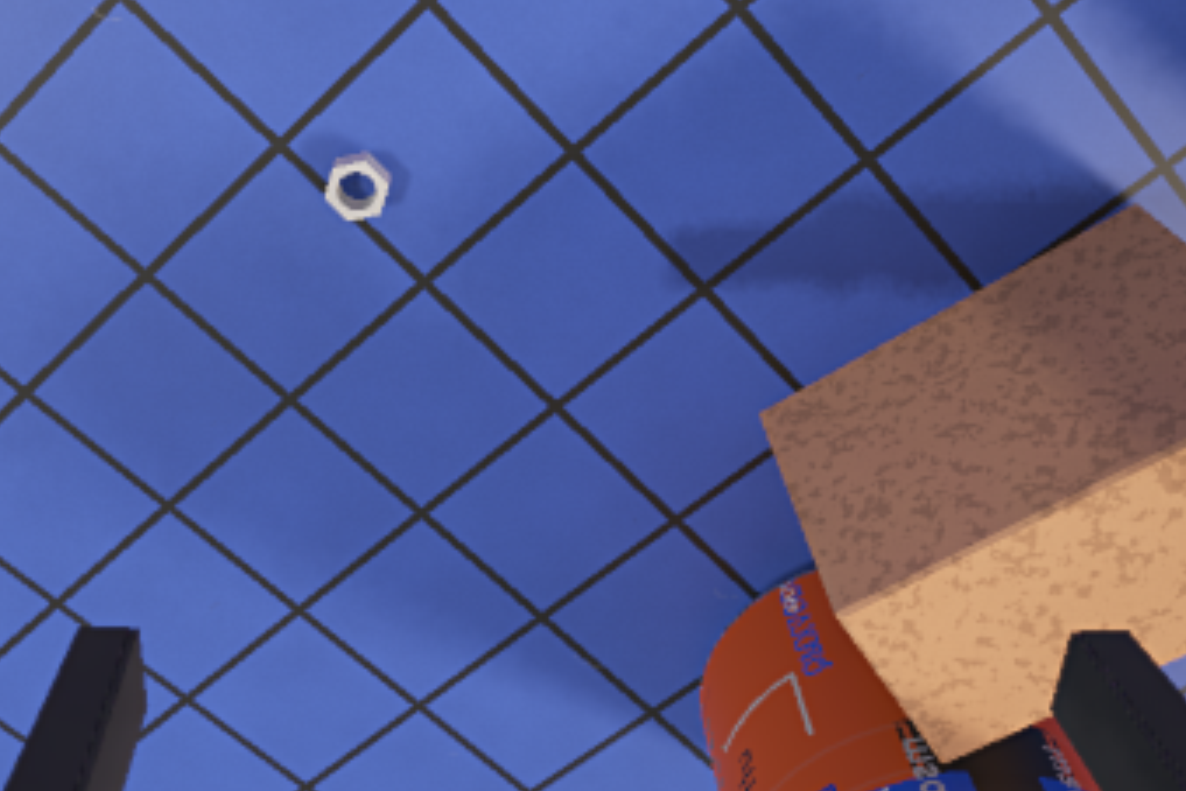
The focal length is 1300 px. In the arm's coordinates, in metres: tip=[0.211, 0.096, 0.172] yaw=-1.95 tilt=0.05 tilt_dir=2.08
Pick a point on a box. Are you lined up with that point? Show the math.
Box: pixel (1079, 477)
Going straight down, the gripper lands at: (552, 270)
Gap right in the image: about 0.071 m
Gap up in the image: about -0.005 m
Image right, in the arm's axes = (cos(yaw), sin(yaw)) = (cos(-1.95), sin(-1.95)) = (-0.370, -0.929)
Image up, in the arm's axes = (-sin(yaw), cos(yaw)) = (0.929, -0.370)
Move = gap right * image right + gap up * image up = 0.071 * (-0.370, -0.929) + (-0.005) * (0.929, -0.370) = (-0.031, -0.064) m
Target = tip + move = (0.211, 0.096) + (-0.031, -0.064) = (0.180, 0.032) m
Length of the move = sqrt((-0.031)^2 + (-0.064)^2) = 0.071 m
Lined up (within 0.02 m)? 0.071 >= 0.02, so no
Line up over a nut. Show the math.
Nut: pixel (358, 204)
Going straight down, the gripper lands at: (552, 270)
Gap right in the image: about -0.034 m
Gap up in the image: about 0.012 m
Image right, in the arm's axes = (cos(yaw), sin(yaw)) = (cos(-1.95), sin(-1.95)) = (-0.370, -0.929)
Image up, in the arm's axes = (-sin(yaw), cos(yaw)) = (0.929, -0.370)
Move = gap right * image right + gap up * image up = -0.034 * (-0.370, -0.929) + 0.012 * (0.929, -0.370) = (0.024, 0.027) m
Target = tip + move = (0.211, 0.096) + (0.024, 0.027) = (0.235, 0.123) m
Length of the move = sqrt(0.024^2 + 0.027^2) = 0.036 m
Lined up before moving (within 0.02 m)? 0.036 >= 0.02, so no
